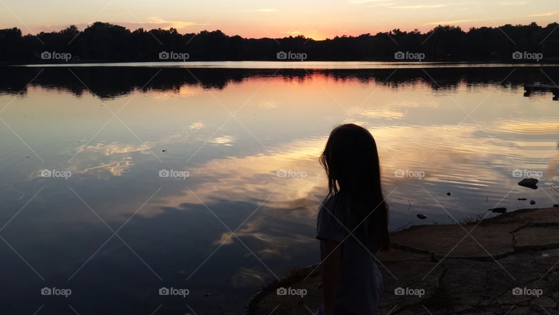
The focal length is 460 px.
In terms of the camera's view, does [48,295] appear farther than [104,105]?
No

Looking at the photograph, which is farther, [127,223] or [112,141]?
[112,141]

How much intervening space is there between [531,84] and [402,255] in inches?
1634

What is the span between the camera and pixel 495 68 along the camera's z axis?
254ft

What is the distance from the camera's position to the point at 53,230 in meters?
8.20

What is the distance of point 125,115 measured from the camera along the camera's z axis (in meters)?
22.8

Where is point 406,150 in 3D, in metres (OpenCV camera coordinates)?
(3.89, -0.21, 14.11)

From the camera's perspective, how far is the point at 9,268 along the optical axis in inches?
268

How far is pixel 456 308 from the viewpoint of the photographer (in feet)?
16.0

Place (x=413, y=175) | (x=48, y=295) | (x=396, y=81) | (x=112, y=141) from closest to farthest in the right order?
(x=48, y=295)
(x=413, y=175)
(x=112, y=141)
(x=396, y=81)

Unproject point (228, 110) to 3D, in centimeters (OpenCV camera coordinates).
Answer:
(-271, -254, 2458)

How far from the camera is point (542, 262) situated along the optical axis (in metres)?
5.94

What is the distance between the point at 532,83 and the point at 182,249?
144 ft

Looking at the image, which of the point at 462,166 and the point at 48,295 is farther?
the point at 462,166

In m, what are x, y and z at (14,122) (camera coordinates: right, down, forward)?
(-11.95, -1.58, 20.74)

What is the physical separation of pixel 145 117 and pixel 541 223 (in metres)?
18.3

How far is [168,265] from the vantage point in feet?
22.3

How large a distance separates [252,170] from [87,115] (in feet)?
45.0

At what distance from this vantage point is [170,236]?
780 centimetres

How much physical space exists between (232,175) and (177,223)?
10.7 feet

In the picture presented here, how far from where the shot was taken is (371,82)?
46192mm

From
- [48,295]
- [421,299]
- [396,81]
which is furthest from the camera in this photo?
[396,81]

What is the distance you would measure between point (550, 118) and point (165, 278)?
69.5ft
